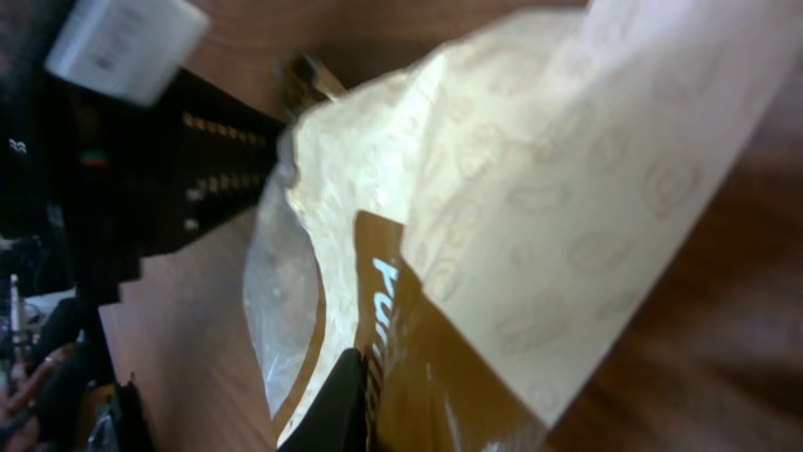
Measured along the approach axis, the fingertips are short of the brown-and-cream snack bag at x=511, y=171 by 0.06 meters.
With respect to the fingers, the brown-and-cream snack bag at x=511, y=171 is located on the right.
Relative to where the jaws point in the wrist view, the brown-and-cream snack bag at x=511, y=171 is 0.03 meters up.
